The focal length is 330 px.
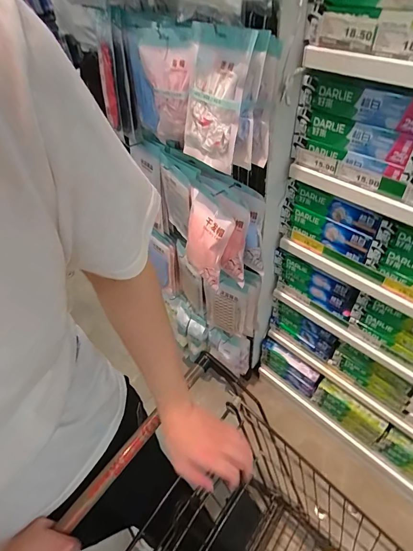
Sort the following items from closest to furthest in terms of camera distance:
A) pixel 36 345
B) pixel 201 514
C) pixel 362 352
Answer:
pixel 36 345
pixel 362 352
pixel 201 514

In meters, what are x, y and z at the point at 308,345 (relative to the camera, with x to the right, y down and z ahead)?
(0.353, 0.243, 1.144)

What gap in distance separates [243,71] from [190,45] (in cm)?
14.6

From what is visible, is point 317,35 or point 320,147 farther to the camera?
point 320,147

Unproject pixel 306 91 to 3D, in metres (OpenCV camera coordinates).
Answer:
(0.197, -0.363, 0.651)

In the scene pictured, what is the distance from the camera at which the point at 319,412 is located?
1.25 m

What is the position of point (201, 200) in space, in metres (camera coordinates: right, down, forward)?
(-0.010, -0.167, 0.737)

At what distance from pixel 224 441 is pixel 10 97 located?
50.1 cm

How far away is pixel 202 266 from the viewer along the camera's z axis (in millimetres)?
765

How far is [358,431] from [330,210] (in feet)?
2.75

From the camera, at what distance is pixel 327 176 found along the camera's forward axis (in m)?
0.70

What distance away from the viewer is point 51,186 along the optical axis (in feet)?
0.75

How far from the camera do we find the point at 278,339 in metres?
1.24

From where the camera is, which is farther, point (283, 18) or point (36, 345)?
point (283, 18)

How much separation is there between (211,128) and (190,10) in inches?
6.19

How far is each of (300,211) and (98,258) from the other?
2.028ft

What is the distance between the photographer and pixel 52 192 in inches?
9.20

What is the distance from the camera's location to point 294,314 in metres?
1.12

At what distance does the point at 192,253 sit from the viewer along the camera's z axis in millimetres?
807

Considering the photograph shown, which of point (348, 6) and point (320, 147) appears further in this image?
point (320, 147)

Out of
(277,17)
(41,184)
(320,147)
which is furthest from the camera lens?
(320,147)

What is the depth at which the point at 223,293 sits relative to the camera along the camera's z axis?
942mm

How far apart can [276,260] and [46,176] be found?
32.54 inches
